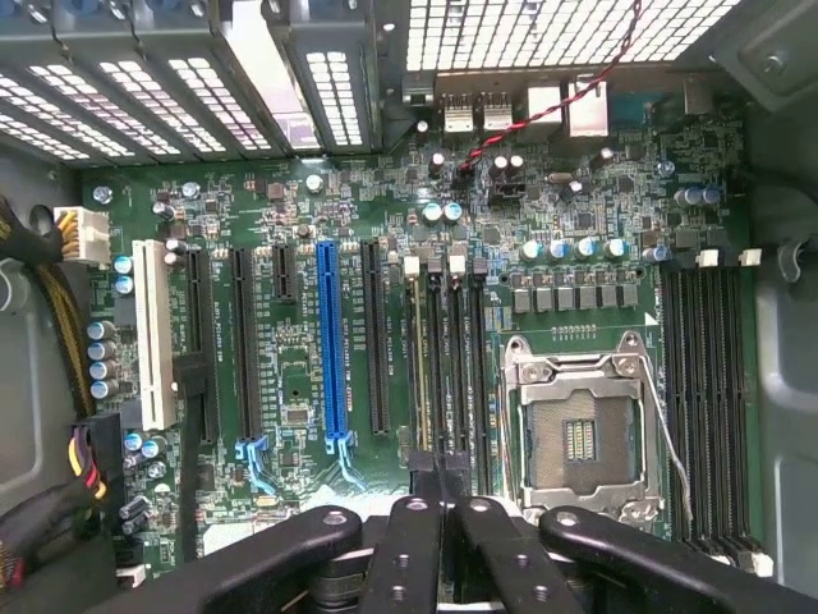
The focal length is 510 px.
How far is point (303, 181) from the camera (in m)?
0.241
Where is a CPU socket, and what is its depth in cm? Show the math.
Location: (586, 406)
Endpoints: (518, 435), (656, 428)
Size in the image = sqrt((656 - 518)^2 + (435 - 428)^2) = 138 px
Real size: about 6.8 cm
Depth = focal length * real size / size in the image = 510 * 6.8 / 138 = 25.1 cm
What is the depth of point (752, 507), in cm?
24.5
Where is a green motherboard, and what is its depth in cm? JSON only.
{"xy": [387, 278], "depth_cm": 24.1}
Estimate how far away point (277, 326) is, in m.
0.241
